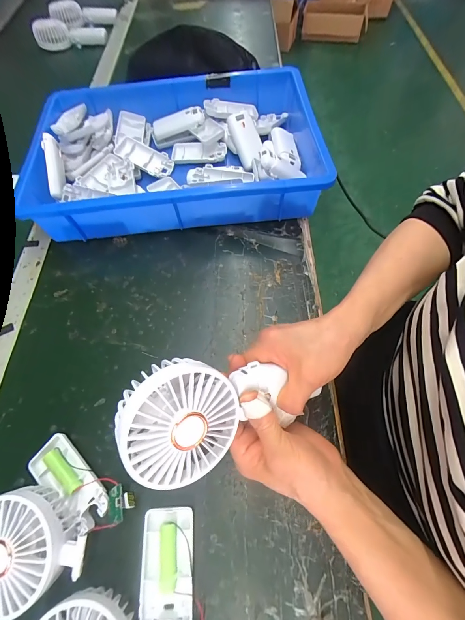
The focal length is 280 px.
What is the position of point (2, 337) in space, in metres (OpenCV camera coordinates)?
(-0.307, 0.036, 0.377)

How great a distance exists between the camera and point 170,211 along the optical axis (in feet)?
1.29

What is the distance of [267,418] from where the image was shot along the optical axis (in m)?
0.22

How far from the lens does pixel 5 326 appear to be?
0.38m

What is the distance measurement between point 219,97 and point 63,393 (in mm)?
549

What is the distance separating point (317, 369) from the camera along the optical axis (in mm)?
224

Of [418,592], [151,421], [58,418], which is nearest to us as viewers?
[151,421]

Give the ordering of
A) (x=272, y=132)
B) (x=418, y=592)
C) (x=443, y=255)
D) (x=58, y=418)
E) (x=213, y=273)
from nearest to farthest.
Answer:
(x=418, y=592) < (x=443, y=255) < (x=58, y=418) < (x=213, y=273) < (x=272, y=132)

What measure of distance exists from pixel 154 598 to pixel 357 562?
179 mm

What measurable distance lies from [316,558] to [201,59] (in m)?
0.85

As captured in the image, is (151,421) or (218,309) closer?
(151,421)

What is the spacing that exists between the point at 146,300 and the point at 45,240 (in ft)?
0.69

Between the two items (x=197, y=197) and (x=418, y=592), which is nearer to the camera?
(x=418, y=592)

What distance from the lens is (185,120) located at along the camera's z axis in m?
0.50

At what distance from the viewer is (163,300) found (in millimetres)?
386

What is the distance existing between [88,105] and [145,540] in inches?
25.84

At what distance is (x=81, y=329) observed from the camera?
37.0cm

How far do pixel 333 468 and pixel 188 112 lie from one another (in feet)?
1.89

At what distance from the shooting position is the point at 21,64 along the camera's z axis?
0.83 meters

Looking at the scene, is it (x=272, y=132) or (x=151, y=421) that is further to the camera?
(x=272, y=132)

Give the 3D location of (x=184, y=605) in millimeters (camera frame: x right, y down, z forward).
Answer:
(-41, 255, 244)

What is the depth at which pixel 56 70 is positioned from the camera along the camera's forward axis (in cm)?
85.8

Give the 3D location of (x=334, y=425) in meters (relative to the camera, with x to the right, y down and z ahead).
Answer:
(0.110, 0.124, 0.306)
